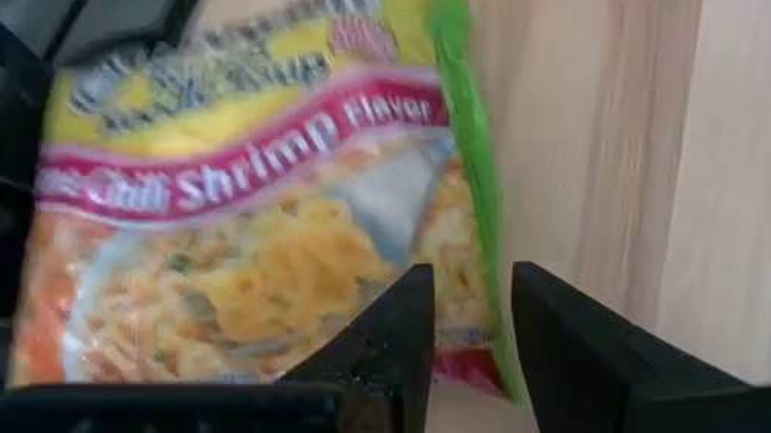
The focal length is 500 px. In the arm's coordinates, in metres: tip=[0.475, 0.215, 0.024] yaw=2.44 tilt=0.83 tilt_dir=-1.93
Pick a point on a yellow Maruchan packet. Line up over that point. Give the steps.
Yellow Maruchan packet: pixel (265, 172)
Where the gripper would land: (479, 290)
Error right in the image ~ -0.049 m
Error up in the image ~ 0.029 m
Image right, in the arm's axes = (cos(yaw), sin(yaw)) = (cos(2.44), sin(2.44)) = (-0.764, 0.645)
Image up, in the arm's axes = (-sin(yaw), cos(yaw)) = (-0.645, -0.764)
Move = error right * image right + error up * image up = -0.049 * (-0.764, 0.645) + 0.029 * (-0.645, -0.764) = (0.019, -0.054) m
Target = tip + move = (0.475, 0.215) + (0.019, -0.054) = (0.494, 0.161) m
Distance to move = sqrt(0.019**2 + (-0.054)**2) = 0.057 m
Lined up before the move (within 0.02 m)? 0.057 >= 0.02, so no
